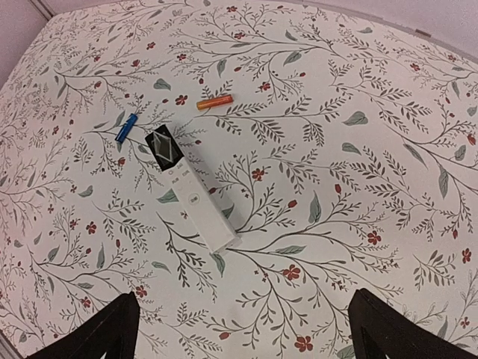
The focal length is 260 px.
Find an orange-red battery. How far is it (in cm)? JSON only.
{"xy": [214, 102], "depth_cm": 29.4}
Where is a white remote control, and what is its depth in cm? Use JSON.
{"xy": [196, 203], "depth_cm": 24.2}
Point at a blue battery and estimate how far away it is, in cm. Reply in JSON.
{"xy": [125, 127], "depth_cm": 30.6}
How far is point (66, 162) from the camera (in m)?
0.319
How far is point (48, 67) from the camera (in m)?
0.414
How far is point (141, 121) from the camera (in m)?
0.314
